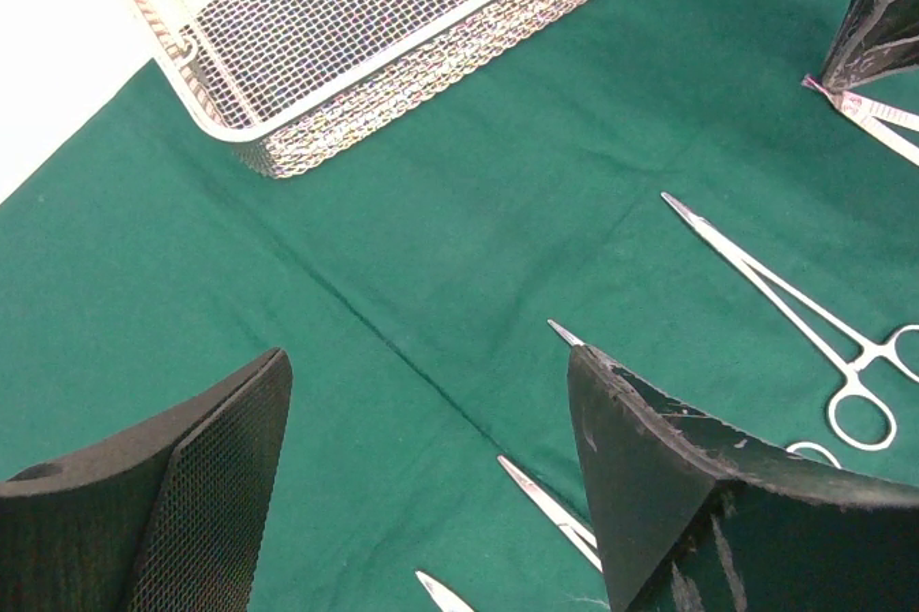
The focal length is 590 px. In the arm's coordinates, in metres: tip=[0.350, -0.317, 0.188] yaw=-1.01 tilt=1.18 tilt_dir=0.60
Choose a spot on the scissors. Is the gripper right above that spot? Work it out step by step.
Scissors: at (875, 351)
Going straight down, the gripper lands at: (465, 419)
Gap right in the picture: about 0.206 m
Gap up in the picture: about 0.030 m
Picture right, in the arm's axes = (cos(yaw), sin(yaw)) = (cos(-1.01), sin(-1.01)) = (0.532, -0.847)
Picture up, in the arm's axes = (-sin(yaw), cos(yaw)) = (0.847, 0.532)
Move = gap right * picture right + gap up * picture up = 0.206 * (0.532, -0.847) + 0.030 * (0.847, 0.532) = (0.135, -0.159) m
New position = tip + move = (0.350, -0.317) + (0.135, -0.159) = (0.485, -0.476) m
Length of the move = sqrt(0.135^2 + (-0.159)^2) = 0.209 m
Lined up (within 0.02 m)? 0.209 >= 0.02, so no
